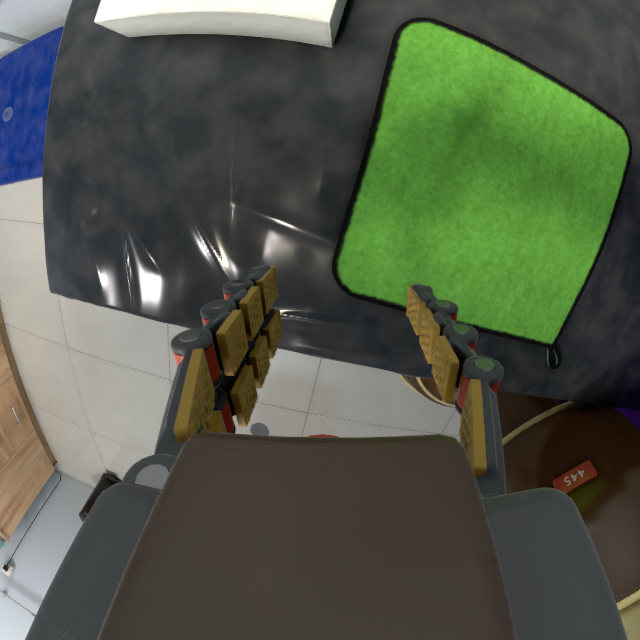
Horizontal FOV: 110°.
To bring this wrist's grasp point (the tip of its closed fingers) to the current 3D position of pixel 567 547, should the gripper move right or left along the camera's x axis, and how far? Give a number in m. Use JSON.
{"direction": "right", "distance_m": 0.025}

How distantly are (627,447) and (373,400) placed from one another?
1018 mm

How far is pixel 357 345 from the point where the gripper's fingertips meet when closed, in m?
0.198

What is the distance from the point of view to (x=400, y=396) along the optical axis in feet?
4.140

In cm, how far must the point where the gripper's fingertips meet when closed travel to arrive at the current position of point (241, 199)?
19.4

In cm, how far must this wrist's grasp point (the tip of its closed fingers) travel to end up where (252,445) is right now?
13.9

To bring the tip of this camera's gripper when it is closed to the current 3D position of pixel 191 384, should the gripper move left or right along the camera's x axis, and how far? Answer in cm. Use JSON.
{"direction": "left", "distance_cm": 4.6}

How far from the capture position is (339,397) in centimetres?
128.0

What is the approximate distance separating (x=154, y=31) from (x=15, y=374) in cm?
214.5

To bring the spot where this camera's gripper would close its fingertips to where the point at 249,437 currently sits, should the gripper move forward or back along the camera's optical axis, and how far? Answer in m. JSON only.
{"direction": "back", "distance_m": 0.135}

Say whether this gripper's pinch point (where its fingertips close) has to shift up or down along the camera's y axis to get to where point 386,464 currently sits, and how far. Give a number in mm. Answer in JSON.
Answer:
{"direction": "down", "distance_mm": 16}

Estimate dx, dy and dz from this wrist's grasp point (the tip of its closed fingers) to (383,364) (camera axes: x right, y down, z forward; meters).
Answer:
(0.061, 0.053, 0.203)

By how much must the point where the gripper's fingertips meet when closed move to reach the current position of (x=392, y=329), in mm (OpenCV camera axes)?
(66, 13, 182)

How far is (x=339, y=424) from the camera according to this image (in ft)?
4.420

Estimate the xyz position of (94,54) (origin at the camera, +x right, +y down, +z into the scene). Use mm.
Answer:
(-252, -297, 223)

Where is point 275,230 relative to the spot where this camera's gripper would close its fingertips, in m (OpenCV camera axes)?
(-0.055, -0.084, 0.143)

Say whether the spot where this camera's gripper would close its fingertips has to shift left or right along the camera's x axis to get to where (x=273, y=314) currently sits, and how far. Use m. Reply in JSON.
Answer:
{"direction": "left", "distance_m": 0.037}

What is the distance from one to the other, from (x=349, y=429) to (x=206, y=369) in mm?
1348

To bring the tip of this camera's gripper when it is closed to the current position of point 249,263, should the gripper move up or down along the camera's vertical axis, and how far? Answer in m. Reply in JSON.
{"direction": "up", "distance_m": 0.055}

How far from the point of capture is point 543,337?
339mm
